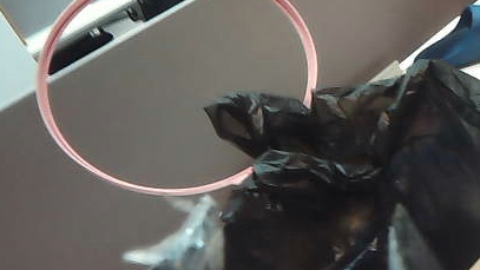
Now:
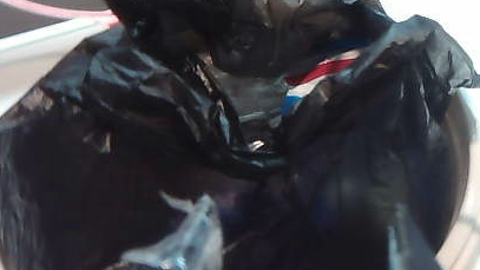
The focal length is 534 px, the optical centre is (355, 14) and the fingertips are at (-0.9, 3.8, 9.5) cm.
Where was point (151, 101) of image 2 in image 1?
[294, 172]
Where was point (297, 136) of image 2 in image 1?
[382, 152]
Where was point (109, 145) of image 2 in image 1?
[281, 207]
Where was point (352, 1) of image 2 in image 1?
[392, 84]
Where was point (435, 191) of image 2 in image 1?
out of view
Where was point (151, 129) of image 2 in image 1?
[300, 188]
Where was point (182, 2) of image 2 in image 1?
[286, 123]
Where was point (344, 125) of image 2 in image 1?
[409, 138]
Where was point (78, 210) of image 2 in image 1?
[277, 254]
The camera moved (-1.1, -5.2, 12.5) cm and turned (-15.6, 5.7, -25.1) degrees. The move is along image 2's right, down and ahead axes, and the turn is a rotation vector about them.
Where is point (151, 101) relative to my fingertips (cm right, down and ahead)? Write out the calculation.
In image 1: (294, 172)
Lens distortion: small
Without the rotation = (294, 172) rotated by (15.6, -5.7, 25.1) degrees = (214, -23)
Disparity in y = -23 - 101 = -124 px
Pixels from centre = -23 - 14 = -37 px
Depth = (focal length × move down - pixels from centre × move ahead) / disparity = (534 × (-5.2) - (-37) × 12.5) / (-124) = (-2776.8 - (-462.5)) / (-124) = -2314.3 / (-124) = 18.7 cm
Right of the camera = (x - centre x) × depth / focal length = (151 - 355) × 18.7 / 534 = -7.1 cm
Down from the camera = (y - centre y) × depth / focal length = (101 - 14) × 18.7 / 534 = 3.0 cm
From the fingertips = (right, down, depth) - fingertips = (-7.1, 3.0, 18.7) - (-0.9, 3.8, 9.5) = (-6.2, -0.8, 9.2) cm
Between the fingers? no
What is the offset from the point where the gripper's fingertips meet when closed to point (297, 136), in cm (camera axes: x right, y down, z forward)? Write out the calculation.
In image 1: (382, 152)
Lens distortion: small
Without the rotation = (382, 152) rotated by (15.6, -5.7, 25.1) degrees = (302, -5)
Disparity in y = -5 - 136 = -141 px
Pixels from centre = -5 - 14 = -19 px
Depth = (focal length × move down - pixels from centre × move ahead) / disparity = (534 × (-5.2) - (-19) × 12.5) / (-141) = (-2776.8 - (-237.5)) / (-141) = -2539.3 / (-141) = 18.0 cm
Right of the camera = (x - centre x) × depth / focal length = (297 - 355) × 18.0 / 534 = -2.0 cm
Down from the camera = (y - centre y) × depth / focal length = (136 - 14) × 18.0 / 534 = 4.1 cm
From the fingertips = (right, down, depth) - fingertips = (-2.0, 4.1, 18.0) - (-0.9, 3.8, 9.5) = (-1.1, 0.3, 8.5) cm
Between the fingers? no
